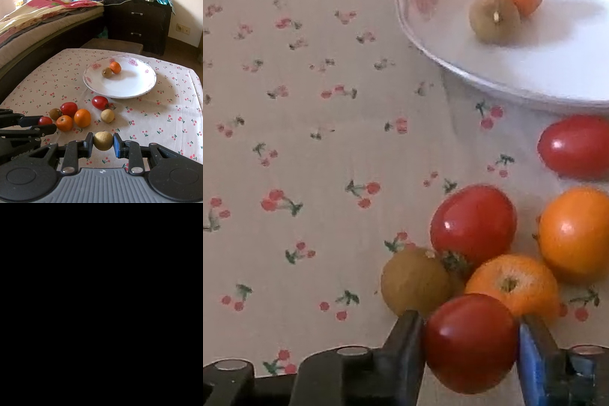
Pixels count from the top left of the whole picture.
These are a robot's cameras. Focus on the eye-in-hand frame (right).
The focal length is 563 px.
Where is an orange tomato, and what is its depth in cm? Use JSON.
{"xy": [514, 287], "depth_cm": 19.0}
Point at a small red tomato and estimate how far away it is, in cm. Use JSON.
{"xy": [470, 343], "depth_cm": 14.2}
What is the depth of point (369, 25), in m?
0.333
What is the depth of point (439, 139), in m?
0.266
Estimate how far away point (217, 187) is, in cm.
23.9
